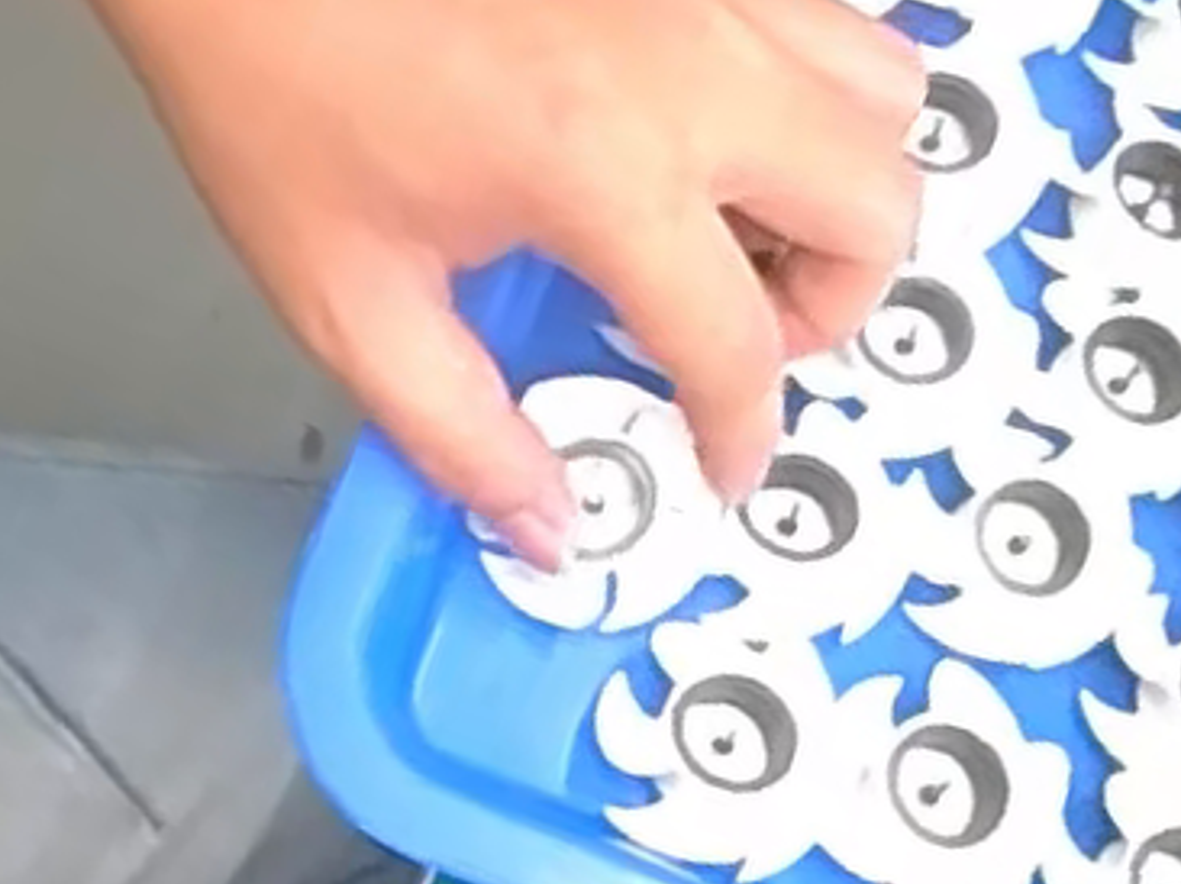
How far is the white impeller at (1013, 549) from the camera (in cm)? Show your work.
Endpoints: (915, 567), (1151, 567)
Physical size ~ 4.4 cm
Apparent size = 1151 - 915 = 236 px
Focal length ~ 2010 px
Distance from the camera = focal length * physical size / apparent size = 2010 * 4.4 / 236 = 37.5 cm
